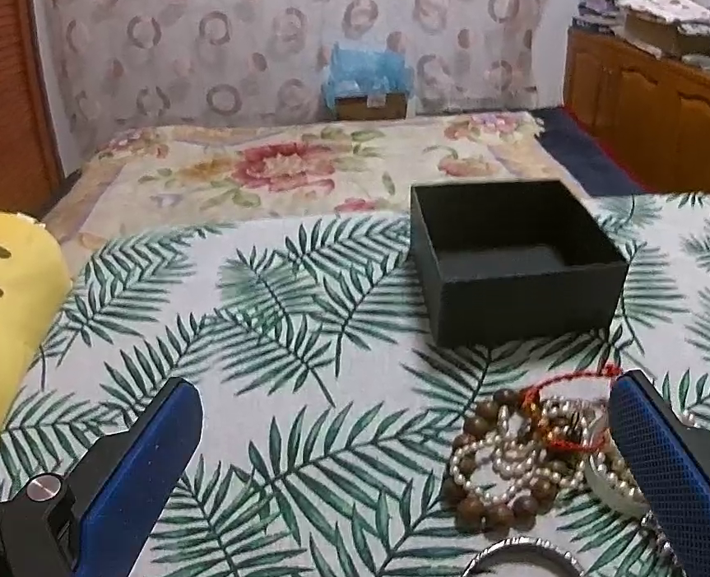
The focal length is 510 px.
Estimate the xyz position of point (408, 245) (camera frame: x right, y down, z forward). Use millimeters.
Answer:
(45, -36, 422)

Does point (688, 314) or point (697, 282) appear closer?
point (688, 314)

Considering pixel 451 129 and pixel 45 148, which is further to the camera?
pixel 451 129

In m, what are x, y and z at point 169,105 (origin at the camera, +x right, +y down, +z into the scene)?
(-0.846, -0.788, 2.046)

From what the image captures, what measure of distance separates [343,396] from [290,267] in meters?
0.142

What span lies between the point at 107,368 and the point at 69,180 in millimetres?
1149

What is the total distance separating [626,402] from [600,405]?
20.0 centimetres

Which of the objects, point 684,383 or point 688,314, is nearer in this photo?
point 684,383

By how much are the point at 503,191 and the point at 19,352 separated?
1.915 feet

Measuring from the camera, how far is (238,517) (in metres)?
0.235

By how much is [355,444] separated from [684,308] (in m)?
0.270

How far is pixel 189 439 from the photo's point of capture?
11.0cm

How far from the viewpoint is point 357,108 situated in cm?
194.5

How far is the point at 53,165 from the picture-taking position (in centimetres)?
119.2

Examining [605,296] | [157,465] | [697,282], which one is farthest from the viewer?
[697,282]

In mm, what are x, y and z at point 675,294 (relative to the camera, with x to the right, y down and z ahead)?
(254, 10, 348)

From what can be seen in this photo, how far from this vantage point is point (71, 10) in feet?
5.613

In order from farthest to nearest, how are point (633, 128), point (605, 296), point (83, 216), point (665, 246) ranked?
point (633, 128) → point (83, 216) → point (665, 246) → point (605, 296)

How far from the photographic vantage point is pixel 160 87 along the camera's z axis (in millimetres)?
1994

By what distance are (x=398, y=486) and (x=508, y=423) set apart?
6.7 cm

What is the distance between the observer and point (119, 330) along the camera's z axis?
1.154 feet

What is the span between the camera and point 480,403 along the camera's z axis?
0.900ft

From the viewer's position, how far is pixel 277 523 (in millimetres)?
232
